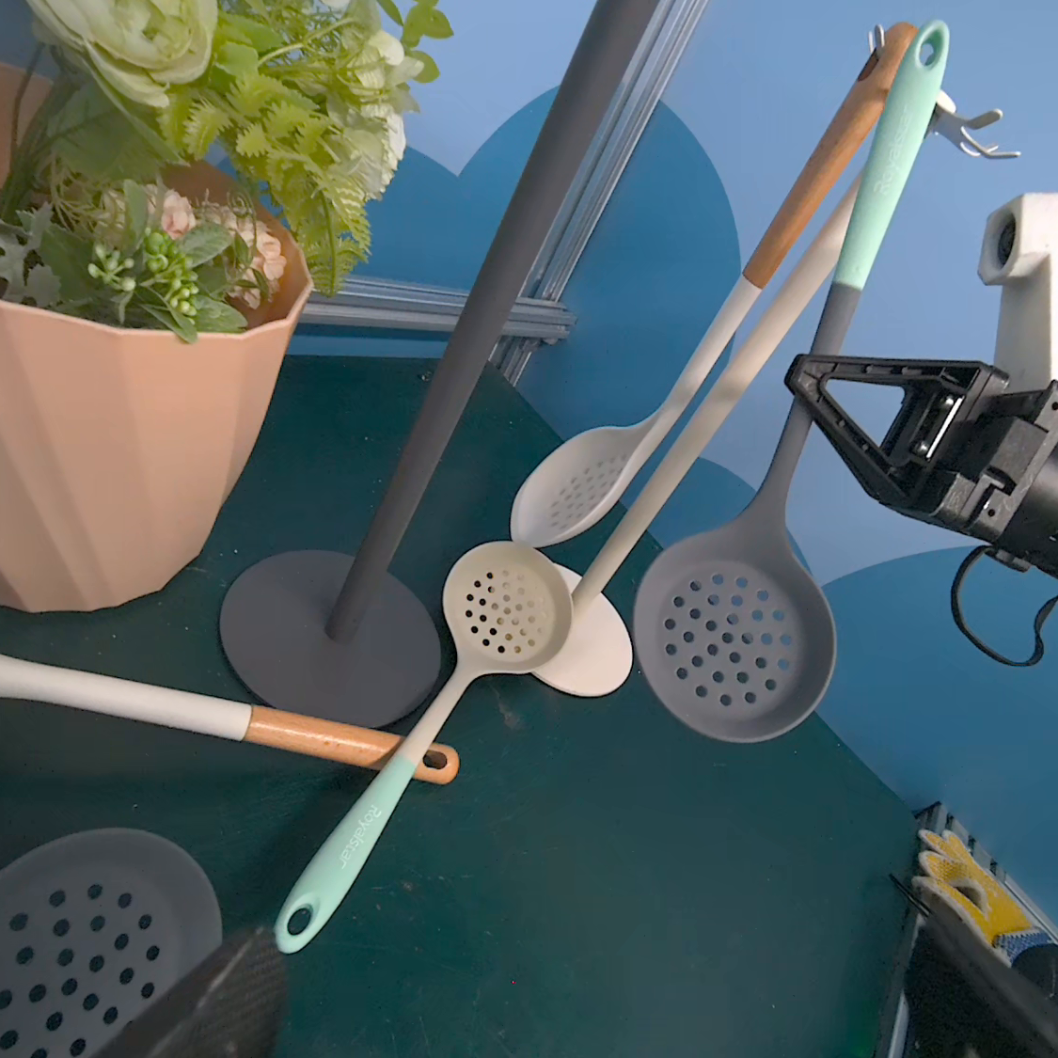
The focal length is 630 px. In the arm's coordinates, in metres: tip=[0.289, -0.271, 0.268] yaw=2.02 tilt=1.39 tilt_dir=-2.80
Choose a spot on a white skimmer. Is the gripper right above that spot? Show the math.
White skimmer: at (574, 490)
Going straight down, the gripper lands: below the image
Error right in the image ≈ 0.053 m
Error up in the image ≈ 0.324 m
Image right, in the arm's axes = (cos(yaw), sin(yaw)) = (cos(2.02), sin(2.02)) = (-0.434, 0.901)
Image up, in the arm's axes = (-sin(yaw), cos(yaw)) = (-0.901, -0.434)
Move = error right × image right + error up × image up = 0.053 × (-0.434, 0.901) + 0.324 × (-0.901, -0.434) = (-0.315, -0.093) m
New position = tip + move = (0.289, -0.271) + (-0.315, -0.093) = (-0.026, -0.364) m
Distance to move = √((-0.315)² + (-0.093)²) = 0.328 m
Lined up (within 0.02 m)? 0.328 ≥ 0.02, so no
